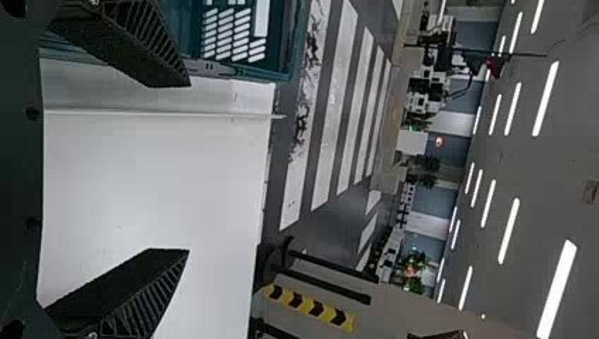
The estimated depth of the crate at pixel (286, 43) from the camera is 38cm.
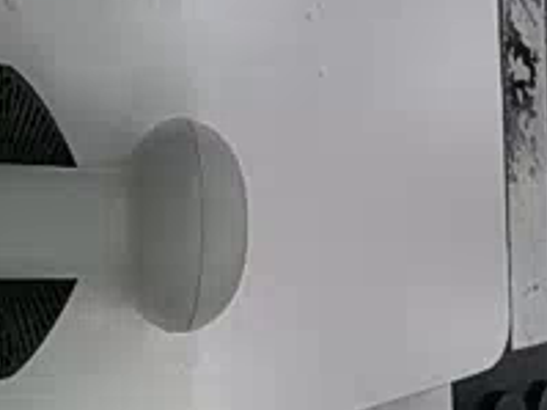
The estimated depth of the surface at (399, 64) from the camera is 35cm.
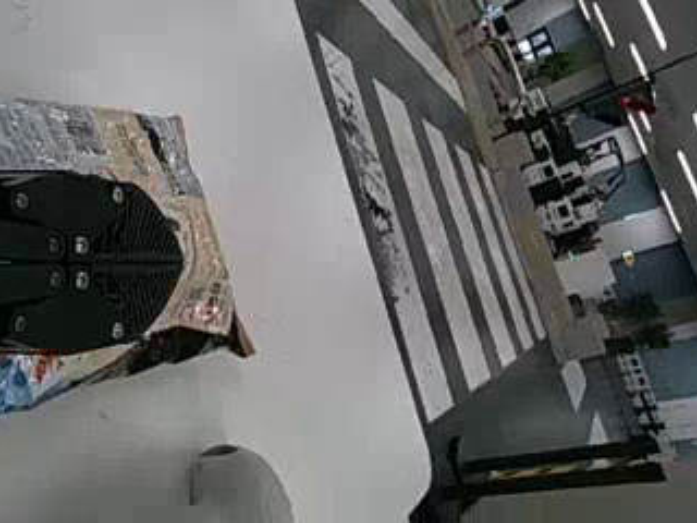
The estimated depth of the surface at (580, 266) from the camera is 801cm.
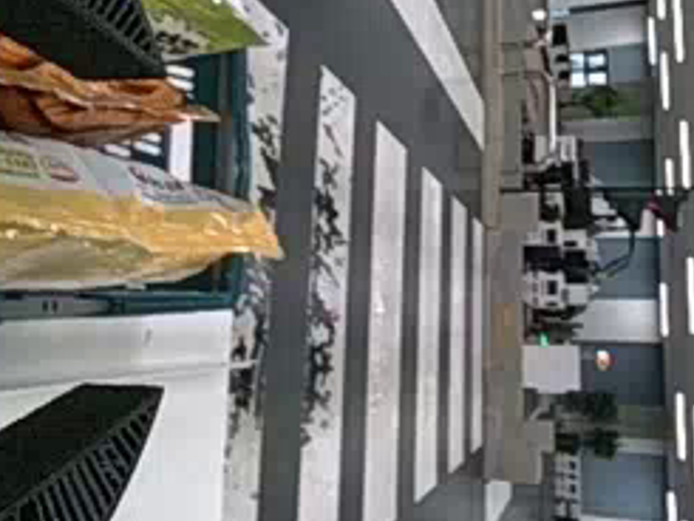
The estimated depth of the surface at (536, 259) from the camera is 902cm.
